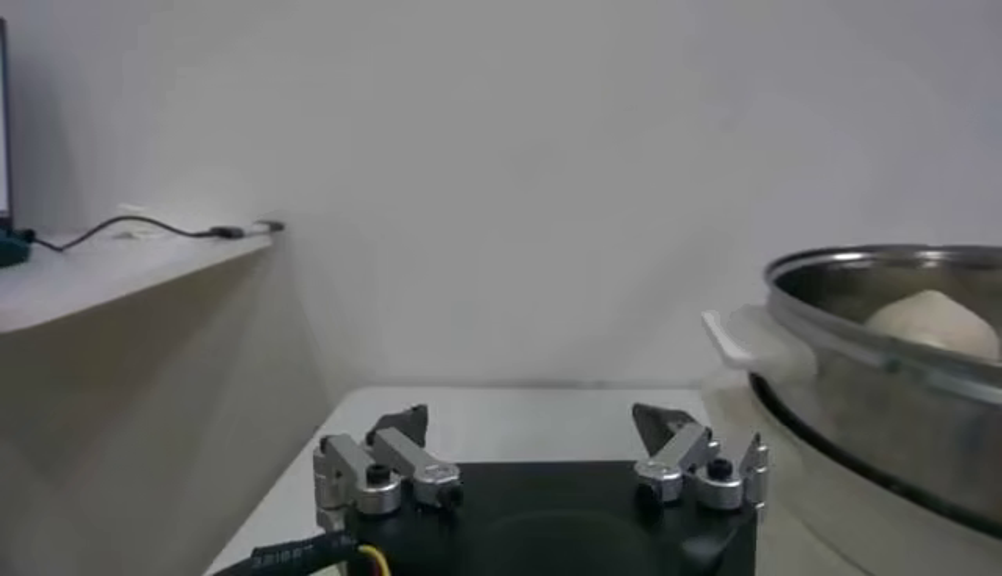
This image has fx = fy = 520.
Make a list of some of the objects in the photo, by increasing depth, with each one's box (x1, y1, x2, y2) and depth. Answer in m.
1. metal steamer pot: [703, 246, 1002, 538], 0.220 m
2. white electric cooker: [703, 371, 1002, 576], 0.250 m

